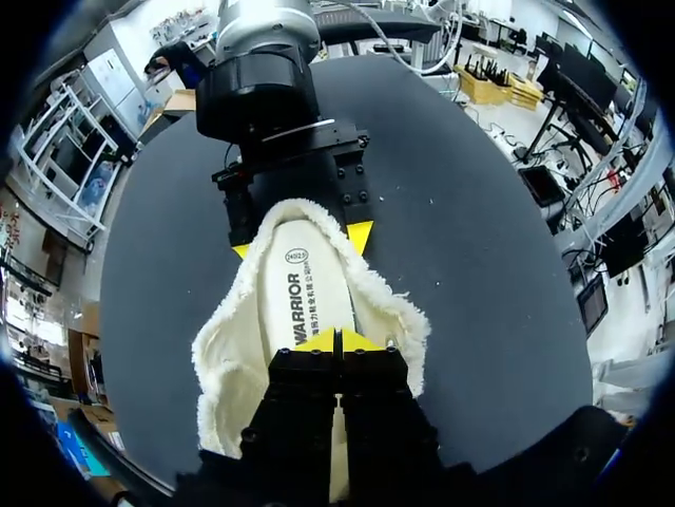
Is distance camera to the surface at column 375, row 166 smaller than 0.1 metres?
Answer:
No
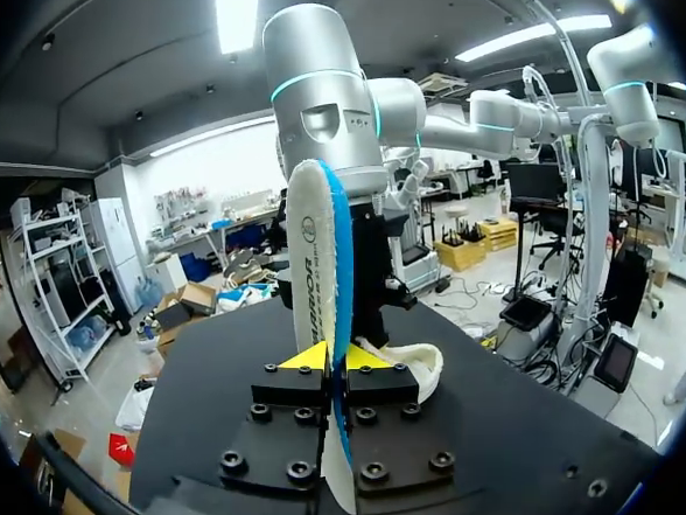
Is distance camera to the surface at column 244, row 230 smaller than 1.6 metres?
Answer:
No
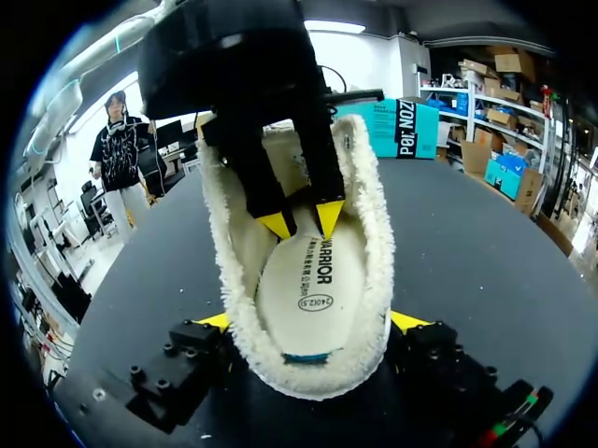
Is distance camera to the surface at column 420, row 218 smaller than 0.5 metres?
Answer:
Yes
